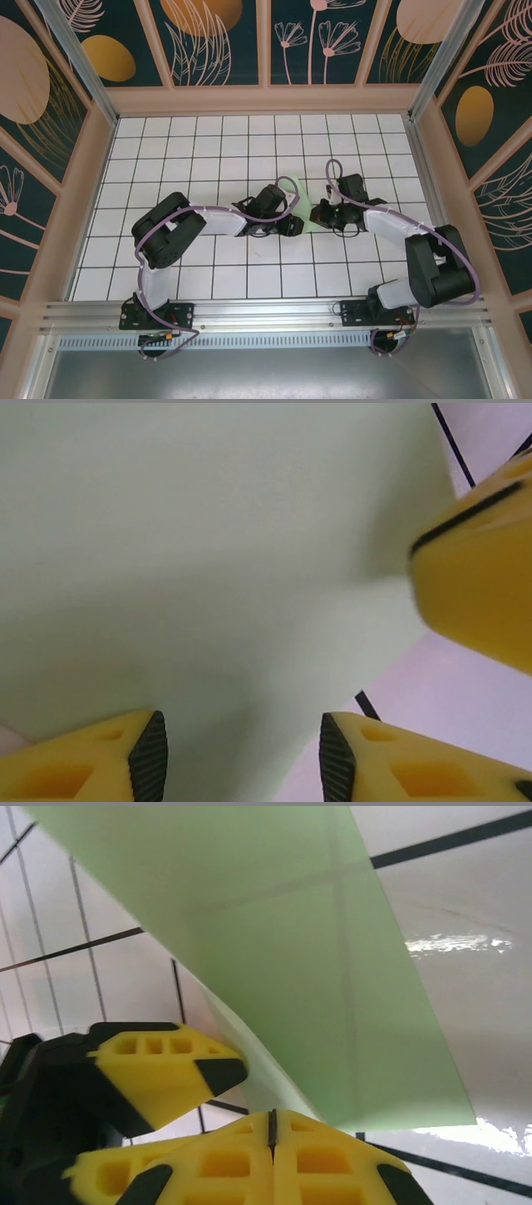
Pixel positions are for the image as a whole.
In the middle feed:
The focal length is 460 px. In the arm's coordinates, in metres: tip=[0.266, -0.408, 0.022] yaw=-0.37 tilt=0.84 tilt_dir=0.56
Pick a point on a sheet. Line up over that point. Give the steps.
Sheet: pixel (158, 496)
Going straight down, the gripper lands at: (209, 723)
Offset right in the picture ≈ -0.015 m
Offset up in the picture ≈ 0.052 m
Picture right, in the arm's axes = (cos(yaw), sin(yaw)) = (cos(-0.37), sin(-0.37)) = (0.932, -0.362)
Picture up, in the arm's axes = (-sin(yaw), cos(yaw)) = (0.362, 0.932)
Move = offset right × picture right + offset up × picture up = -0.015 × (0.932, -0.362) + 0.052 × (0.362, 0.932) = (0.005, 0.054) m
Goal = tip + move = (0.266, -0.408) + (0.005, 0.054) = (0.271, -0.354) m
Distance to move = √(0.005² + 0.054²) = 0.054 m
Lined up already (within 0.02 m)? 0.054 ≥ 0.02, so no
